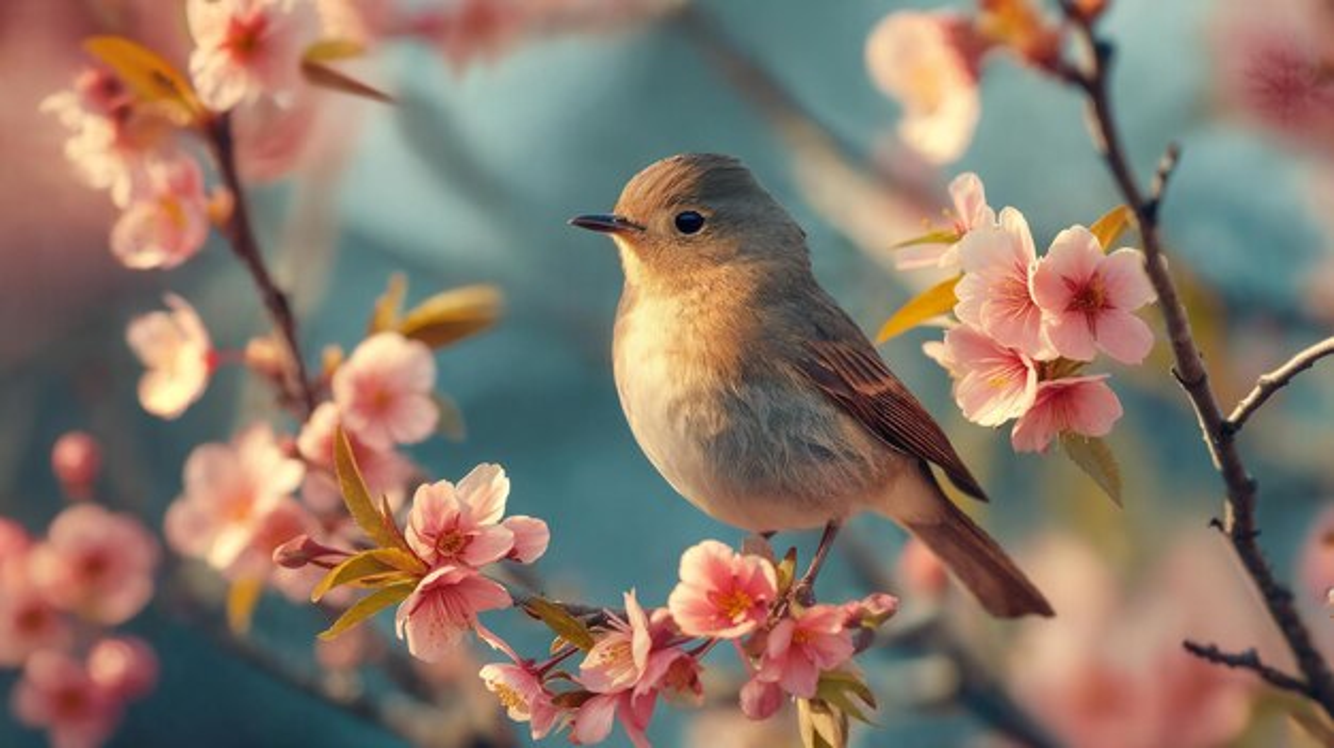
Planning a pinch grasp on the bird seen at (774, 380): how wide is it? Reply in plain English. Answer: The bird seen at (774, 380) is roughly 5.3 centimeters across.
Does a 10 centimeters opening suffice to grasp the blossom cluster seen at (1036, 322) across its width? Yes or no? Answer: Yes
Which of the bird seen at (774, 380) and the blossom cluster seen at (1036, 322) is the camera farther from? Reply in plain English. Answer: Between the bird seen at (774, 380) and the blossom cluster seen at (1036, 322), the more distant from the lens is the bird.
